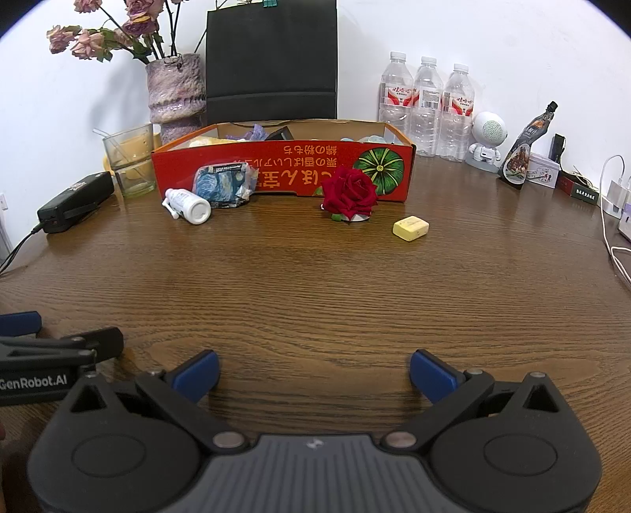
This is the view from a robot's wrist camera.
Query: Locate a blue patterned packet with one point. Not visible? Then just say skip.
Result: <223, 184>
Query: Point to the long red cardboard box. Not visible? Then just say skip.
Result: <283, 173>
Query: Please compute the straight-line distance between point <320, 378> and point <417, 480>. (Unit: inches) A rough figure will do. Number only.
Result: 4
